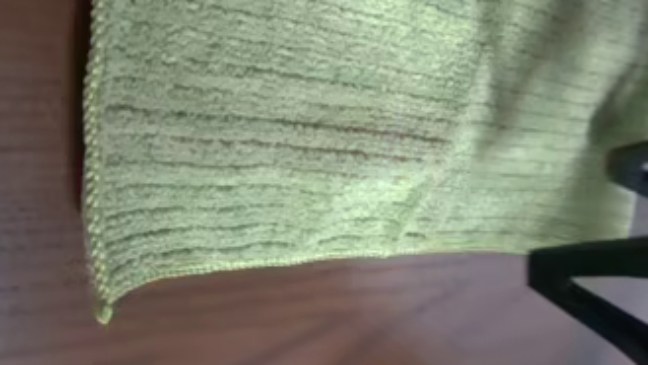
[request] Find the distance between the surface at (85, 137) and the camera.
[A] 29.5 centimeters
[B] 55.4 centimeters
[C] 8.4 centimeters
[D] 15.7 centimeters
[reply] [D] 15.7 centimeters
[request] How far off is the surface at (56, 170) from whoever took this picture?
[A] 15.7 centimeters
[B] 10.9 centimeters
[reply] [A] 15.7 centimeters
[request] Distance from camera: which is greater, the surface at (365, 328) or the surface at (583, 318)?
[A] the surface at (365, 328)
[B] the surface at (583, 318)
[reply] [A] the surface at (365, 328)
[request] The surface at (314, 139) and the surface at (156, 196): which of them is farther from the lens?
[A] the surface at (314, 139)
[B] the surface at (156, 196)
[reply] [A] the surface at (314, 139)
[request] How far off is the surface at (298, 143) from whoever took this picture?
[A] 20.9 centimeters
[B] 7.6 centimeters
[C] 12.6 centimeters
[D] 4.6 centimeters
[reply] [A] 20.9 centimeters
[request] The surface at (583, 318) is how far from the surface at (85, 137)?
[A] 17.4 centimeters
[B] 11.9 centimeters
[reply] [A] 17.4 centimeters
